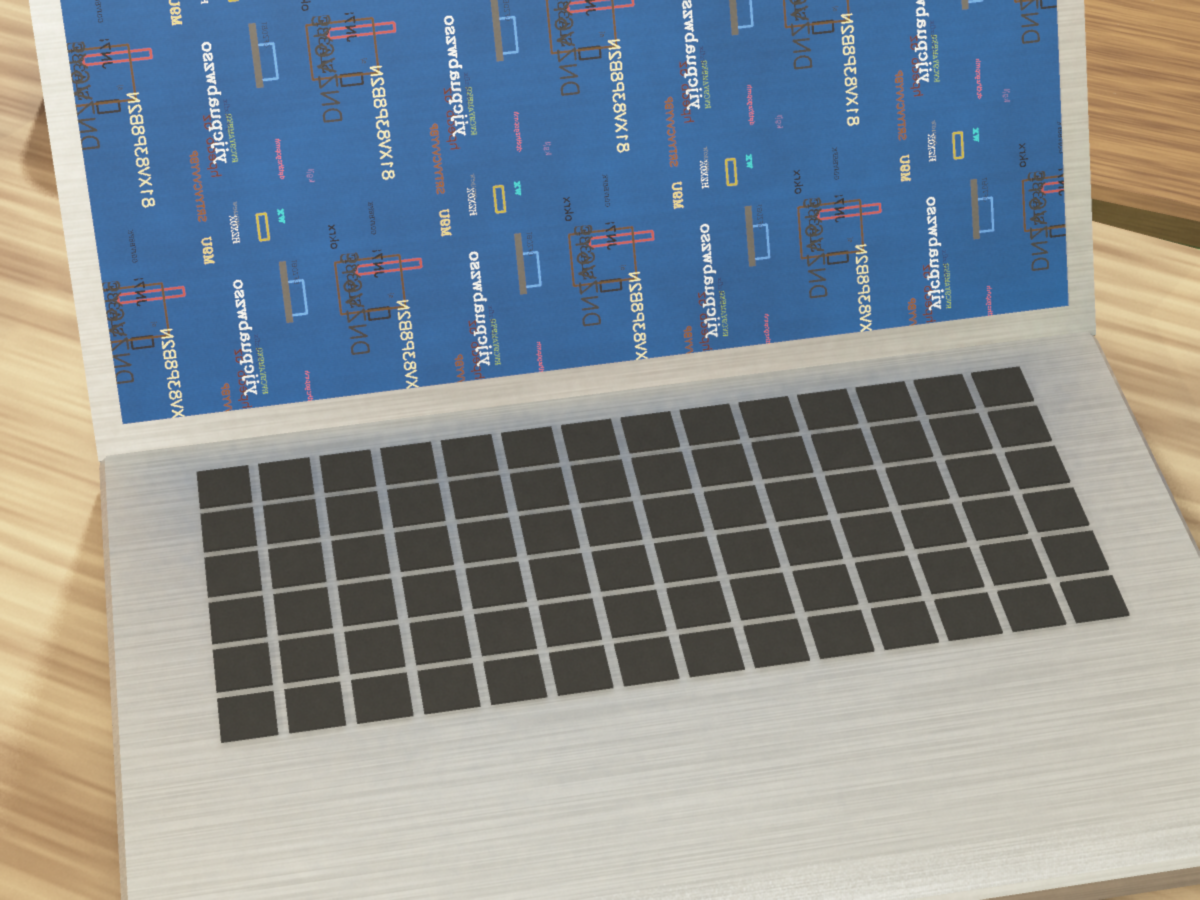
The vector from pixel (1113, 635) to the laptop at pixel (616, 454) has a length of 16.3 centimetres.
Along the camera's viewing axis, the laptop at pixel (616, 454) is 81.5 centimetres out.
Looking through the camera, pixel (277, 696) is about 74.4 centimetres away.
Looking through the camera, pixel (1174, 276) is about 89.4 centimetres away.
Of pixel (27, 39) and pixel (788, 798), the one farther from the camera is pixel (27, 39).
